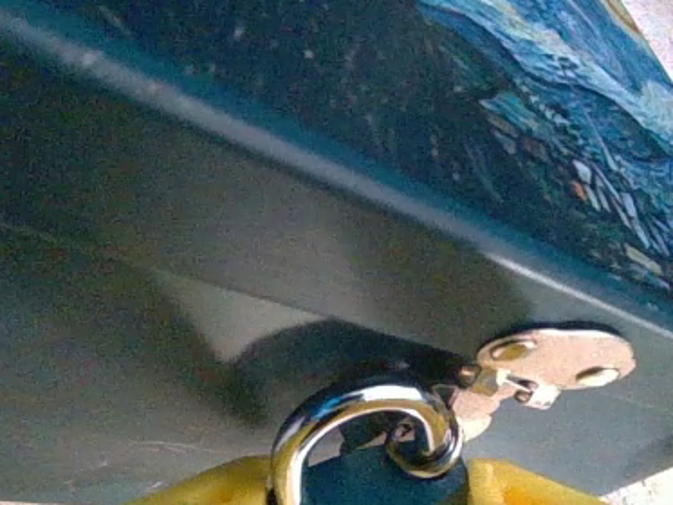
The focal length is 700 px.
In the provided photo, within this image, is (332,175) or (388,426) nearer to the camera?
(332,175)

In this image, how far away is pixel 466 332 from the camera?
0.072 m

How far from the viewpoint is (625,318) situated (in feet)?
0.243

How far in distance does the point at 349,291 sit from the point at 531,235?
18 millimetres

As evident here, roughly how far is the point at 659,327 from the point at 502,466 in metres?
0.025

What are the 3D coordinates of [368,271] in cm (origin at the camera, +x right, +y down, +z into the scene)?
(0.3, 0.2, 6.1)

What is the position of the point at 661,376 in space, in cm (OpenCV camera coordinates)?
(4.2, 1.6, 9.0)

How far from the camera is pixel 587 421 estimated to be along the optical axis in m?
0.114

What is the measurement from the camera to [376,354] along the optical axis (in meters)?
0.081

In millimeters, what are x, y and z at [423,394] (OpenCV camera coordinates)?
(10, 16, 80)

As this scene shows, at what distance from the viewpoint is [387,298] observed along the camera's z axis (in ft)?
0.212

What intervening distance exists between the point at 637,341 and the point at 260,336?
43 millimetres

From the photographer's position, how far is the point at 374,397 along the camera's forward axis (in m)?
0.077

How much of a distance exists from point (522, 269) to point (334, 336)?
0.022 meters

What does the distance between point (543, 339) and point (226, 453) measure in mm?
53

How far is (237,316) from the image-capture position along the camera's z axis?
0.070 meters

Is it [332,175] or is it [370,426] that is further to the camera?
[370,426]

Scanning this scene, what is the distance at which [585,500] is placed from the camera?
0.252 ft

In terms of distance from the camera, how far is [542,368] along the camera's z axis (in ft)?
0.255
